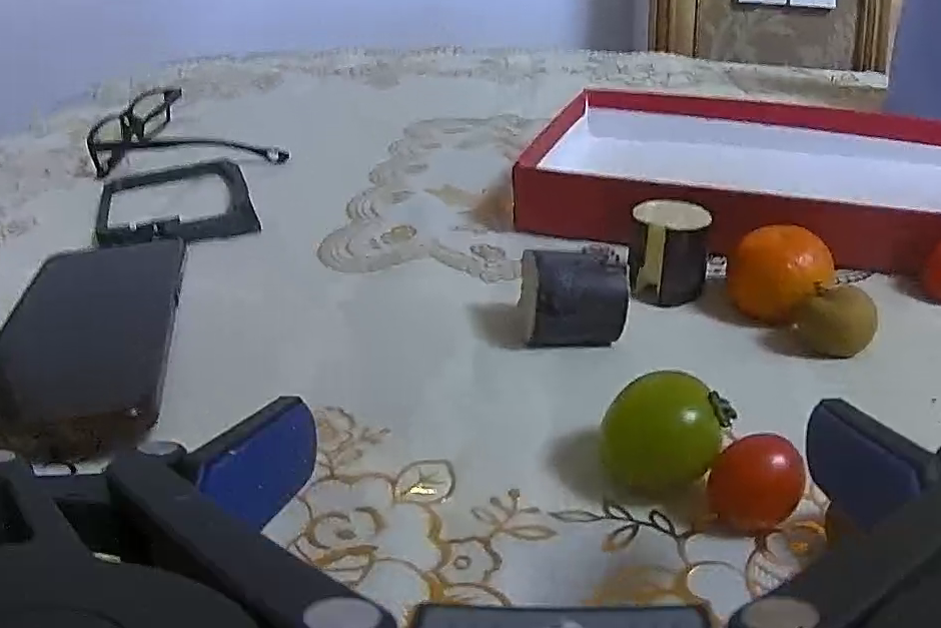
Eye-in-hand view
Q1. If the camera wanted to lean toward the red cherry tomato near <759, 476>, which way would it lean, left or right?
[1] right
[2] left
A1. [1]

Q2. If you swept your eyes up from the bottom edge of the picture, which of the red cherry tomato near <759, 476> or the phone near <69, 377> would you come to first?
[1] the phone
[2] the red cherry tomato
A2. [2]

Q3. If the phone is struck on the side facing away from the red cherry tomato near <759, 476>, which way does it get knocked from the camera's view, left or right?
[1] right
[2] left
A3. [1]

Q4. Which way, right or left in the image, would the phone be shoved if the green tomato near <664, 427> were pushed straight into it?
[1] left
[2] right
A4. [1]

